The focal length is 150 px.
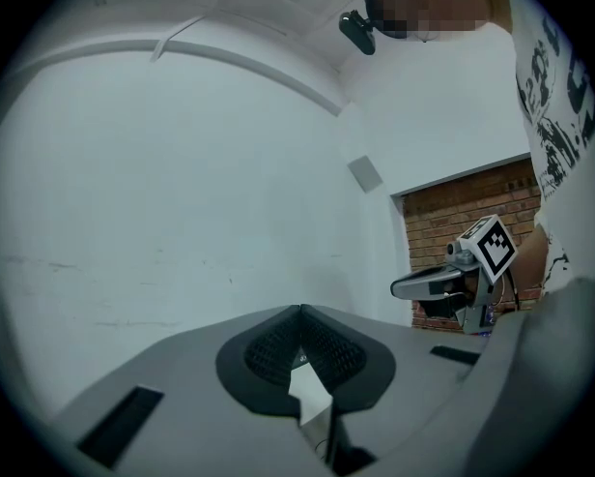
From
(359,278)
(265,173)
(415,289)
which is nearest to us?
(415,289)

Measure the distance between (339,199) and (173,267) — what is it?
0.798m

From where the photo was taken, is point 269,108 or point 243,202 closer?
point 243,202

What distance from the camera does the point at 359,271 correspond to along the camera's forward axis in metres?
0.811

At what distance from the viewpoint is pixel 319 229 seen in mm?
668

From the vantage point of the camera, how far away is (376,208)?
91.3 centimetres

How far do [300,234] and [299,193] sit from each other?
0.618 feet

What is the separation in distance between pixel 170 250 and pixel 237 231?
0.701ft

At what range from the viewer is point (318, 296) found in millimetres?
621

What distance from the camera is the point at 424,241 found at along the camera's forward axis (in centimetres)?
82.6

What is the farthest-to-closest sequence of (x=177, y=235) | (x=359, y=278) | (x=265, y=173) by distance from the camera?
(x=359, y=278) → (x=265, y=173) → (x=177, y=235)

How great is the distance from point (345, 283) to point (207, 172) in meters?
0.782

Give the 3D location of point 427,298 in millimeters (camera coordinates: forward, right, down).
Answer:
(156, 181, 86)

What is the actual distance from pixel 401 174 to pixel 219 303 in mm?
1180

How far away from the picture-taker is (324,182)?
2.400 ft

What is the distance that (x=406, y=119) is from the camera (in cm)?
69.3

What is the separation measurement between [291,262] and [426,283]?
18.01 inches

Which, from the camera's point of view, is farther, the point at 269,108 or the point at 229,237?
the point at 269,108

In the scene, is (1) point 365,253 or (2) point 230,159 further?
(1) point 365,253

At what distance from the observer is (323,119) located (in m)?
0.831

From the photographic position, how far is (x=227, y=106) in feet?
1.552

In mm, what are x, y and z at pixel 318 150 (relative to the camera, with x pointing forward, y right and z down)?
(748, 117, -500)

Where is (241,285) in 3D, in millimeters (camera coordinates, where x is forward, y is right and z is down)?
(455, -183, 157)
